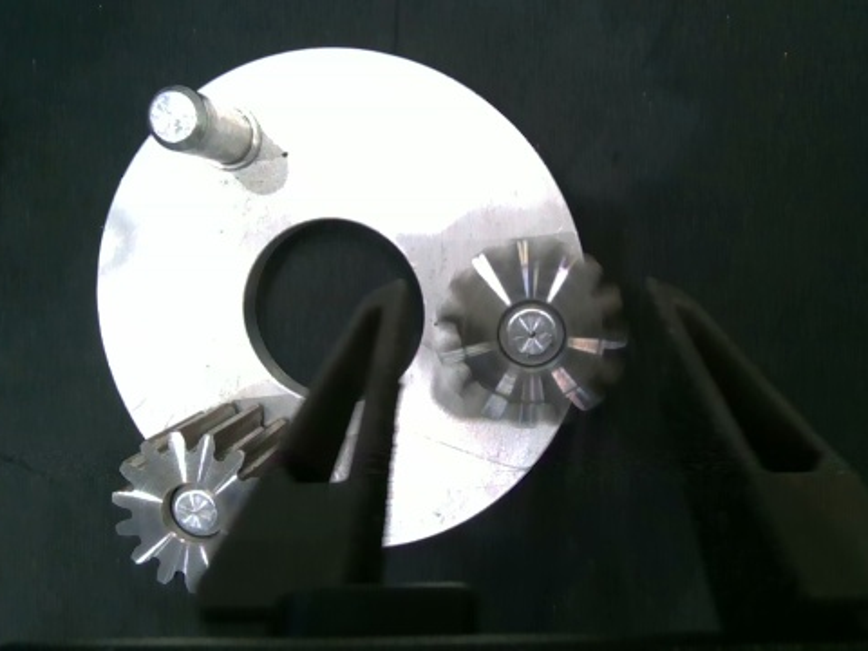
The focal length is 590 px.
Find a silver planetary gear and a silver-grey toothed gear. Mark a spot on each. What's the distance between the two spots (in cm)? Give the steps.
Silver planetary gear: at (187, 472), depth ≈ 14.1 cm
Silver-grey toothed gear: at (532, 335), depth ≈ 12.7 cm
Difference in the image plane ≈ 8.8 cm
Depth difference = 14.1 − 12.7 = 1.4 cm
Distance = √(difference in the image plane² + depth difference²) = √(8.8² + 1.4²) = 8.9 cm
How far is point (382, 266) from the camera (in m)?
0.163
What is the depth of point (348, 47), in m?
0.158
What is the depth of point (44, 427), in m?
0.180
